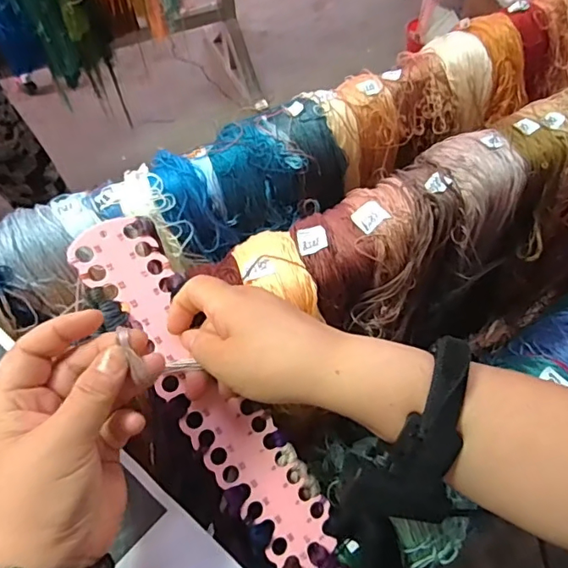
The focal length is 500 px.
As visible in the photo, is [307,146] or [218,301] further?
[307,146]

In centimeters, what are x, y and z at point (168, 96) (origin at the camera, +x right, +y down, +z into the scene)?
(-44.5, -73.7, 203.5)

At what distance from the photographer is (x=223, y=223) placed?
57.3 centimetres

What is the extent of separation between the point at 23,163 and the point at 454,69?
111.4 centimetres

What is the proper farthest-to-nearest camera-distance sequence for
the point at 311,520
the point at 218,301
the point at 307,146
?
the point at 307,146, the point at 311,520, the point at 218,301

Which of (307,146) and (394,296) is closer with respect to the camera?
(394,296)

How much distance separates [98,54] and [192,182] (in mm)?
1376

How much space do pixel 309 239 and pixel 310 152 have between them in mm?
185

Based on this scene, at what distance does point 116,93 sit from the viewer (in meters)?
1.87

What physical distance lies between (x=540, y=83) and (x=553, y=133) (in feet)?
0.88

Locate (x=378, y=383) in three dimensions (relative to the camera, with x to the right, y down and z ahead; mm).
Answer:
(57, 60, 297)

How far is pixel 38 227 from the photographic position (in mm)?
506

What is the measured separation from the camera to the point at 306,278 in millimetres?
412

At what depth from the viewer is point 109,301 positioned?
0.37 m

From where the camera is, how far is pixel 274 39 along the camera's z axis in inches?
92.80

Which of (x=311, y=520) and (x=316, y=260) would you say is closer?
(x=311, y=520)

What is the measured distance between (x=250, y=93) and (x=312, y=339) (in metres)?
1.92

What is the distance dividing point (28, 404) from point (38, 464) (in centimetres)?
3.9

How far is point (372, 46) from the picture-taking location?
221.6 cm

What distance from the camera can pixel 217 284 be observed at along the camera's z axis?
1.147 feet

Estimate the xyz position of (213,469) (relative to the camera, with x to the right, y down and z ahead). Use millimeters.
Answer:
(-49, 133, 369)

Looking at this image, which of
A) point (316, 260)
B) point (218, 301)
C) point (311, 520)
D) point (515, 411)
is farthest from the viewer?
point (316, 260)

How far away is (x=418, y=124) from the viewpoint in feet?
2.07
